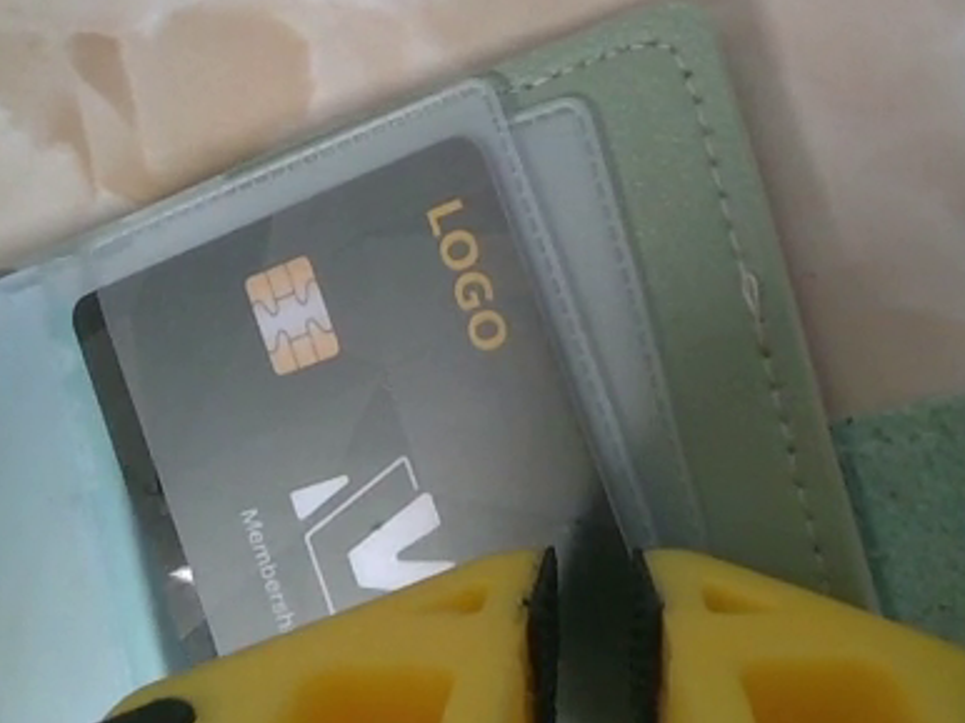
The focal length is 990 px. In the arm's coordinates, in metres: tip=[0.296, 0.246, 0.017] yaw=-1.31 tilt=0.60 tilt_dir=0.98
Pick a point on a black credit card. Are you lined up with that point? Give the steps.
Black credit card: pixel (338, 409)
Going straight down, the gripper lands at: (605, 592)
Gap right in the image ≈ -0.029 m
Gap up in the image ≈ 0.016 m
Image right, in the arm's axes = (cos(yaw), sin(yaw)) = (cos(-1.31), sin(-1.31)) = (0.258, -0.966)
Image up, in the arm's axes = (-sin(yaw), cos(yaw)) = (0.966, 0.258)
Move = gap right × image right + gap up × image up = -0.029 × (0.258, -0.966) + 0.016 × (0.966, 0.258) = (0.008, 0.032) m
Goal = tip + move = (0.296, 0.246) + (0.008, 0.032) = (0.304, 0.278) m
Length of the move = √(0.008² + 0.032²) = 0.033 m
Lined up (within 0.02 m)? 0.033 ≥ 0.02, so no
